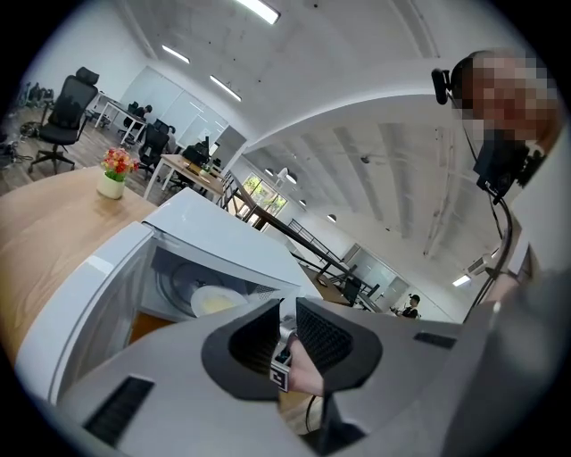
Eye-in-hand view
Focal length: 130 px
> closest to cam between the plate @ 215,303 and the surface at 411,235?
plate @ 215,303
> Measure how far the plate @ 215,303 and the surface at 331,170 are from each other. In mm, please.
5399
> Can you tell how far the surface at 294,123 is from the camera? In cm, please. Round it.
159
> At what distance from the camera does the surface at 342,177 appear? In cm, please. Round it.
464
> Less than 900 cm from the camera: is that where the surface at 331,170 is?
yes
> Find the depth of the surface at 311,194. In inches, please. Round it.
262
